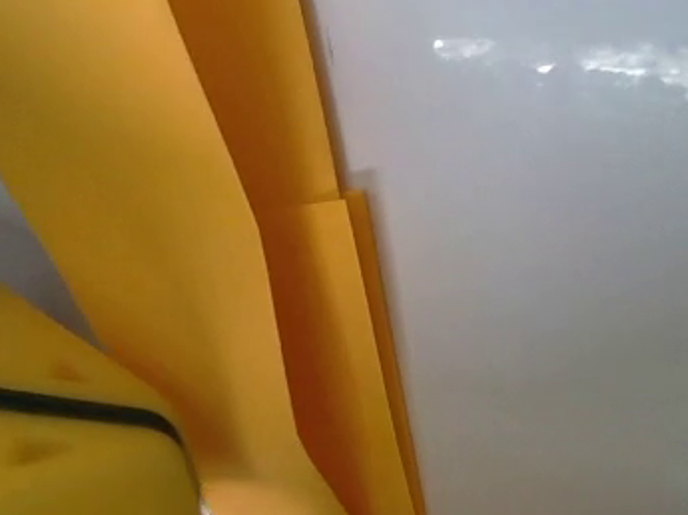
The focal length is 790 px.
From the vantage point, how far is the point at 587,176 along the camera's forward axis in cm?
6.5

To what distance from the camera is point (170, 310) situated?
0.086 metres

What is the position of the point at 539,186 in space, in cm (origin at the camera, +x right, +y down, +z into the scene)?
(1.6, -0.6, 6.8)

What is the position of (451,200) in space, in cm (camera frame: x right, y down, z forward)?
(1.0, -0.5, 7.3)

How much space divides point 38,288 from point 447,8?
7.8 cm

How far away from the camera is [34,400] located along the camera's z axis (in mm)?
78

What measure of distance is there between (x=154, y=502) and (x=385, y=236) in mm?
34

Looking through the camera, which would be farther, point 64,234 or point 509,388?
point 64,234

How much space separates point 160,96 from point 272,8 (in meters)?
0.013

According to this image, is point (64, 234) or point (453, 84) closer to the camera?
point (453, 84)

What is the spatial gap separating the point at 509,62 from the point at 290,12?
0.022 meters

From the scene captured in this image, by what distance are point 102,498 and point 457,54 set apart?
0.050 m

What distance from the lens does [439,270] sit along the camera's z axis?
0.075 m

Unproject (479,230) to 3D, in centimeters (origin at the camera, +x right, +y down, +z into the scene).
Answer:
(1.2, -0.2, 7.2)

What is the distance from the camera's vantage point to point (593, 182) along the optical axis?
0.213 ft

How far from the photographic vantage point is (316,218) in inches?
3.04

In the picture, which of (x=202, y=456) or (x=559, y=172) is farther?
(x=202, y=456)

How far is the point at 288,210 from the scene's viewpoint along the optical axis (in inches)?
3.10

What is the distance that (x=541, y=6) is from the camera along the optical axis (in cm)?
6.5

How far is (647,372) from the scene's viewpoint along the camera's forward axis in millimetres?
65
